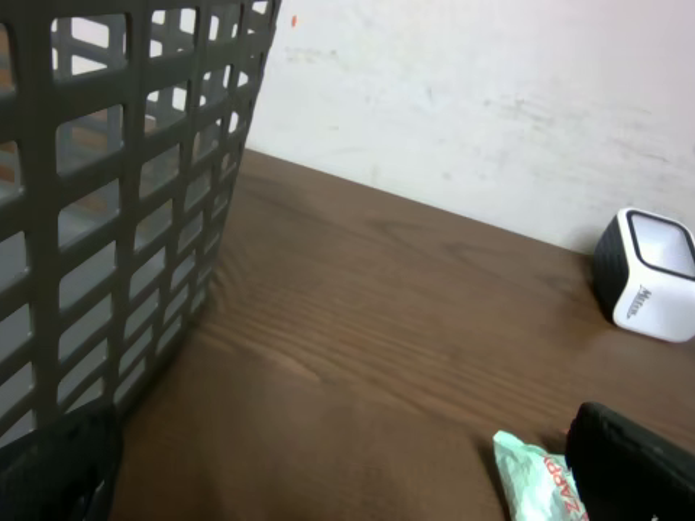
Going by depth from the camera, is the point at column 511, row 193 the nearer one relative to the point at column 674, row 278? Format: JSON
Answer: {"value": false}
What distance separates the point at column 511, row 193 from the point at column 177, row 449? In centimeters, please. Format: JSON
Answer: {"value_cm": 48.3}
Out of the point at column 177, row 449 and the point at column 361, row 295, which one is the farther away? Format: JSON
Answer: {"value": "point at column 361, row 295"}
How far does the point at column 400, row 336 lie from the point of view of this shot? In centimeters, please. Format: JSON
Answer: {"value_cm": 38.4}
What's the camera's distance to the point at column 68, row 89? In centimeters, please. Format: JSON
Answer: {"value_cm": 10.4}
